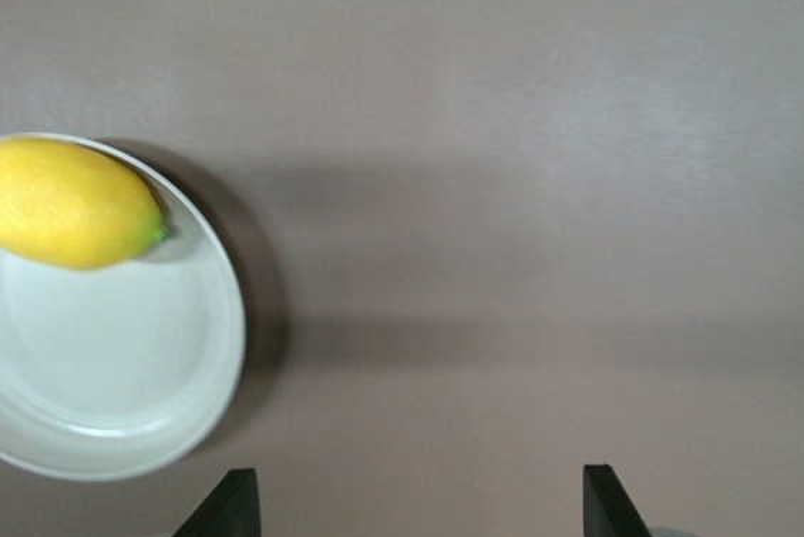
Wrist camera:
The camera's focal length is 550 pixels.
(1) Lateral offset, tool tip to the lemon, in mm? Answer in JSON. Positive means right.
Solution: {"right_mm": -177}
(2) How big a vertical shift, in the gripper's frame, aims the gripper at the lemon, in mm? Answer in JSON. Use signs: + is down.
Solution: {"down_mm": -81}
(3) From the tips of the fingers, how far forward along the approach axis is the lemon, in mm? Answer in JSON.
Solution: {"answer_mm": 115}
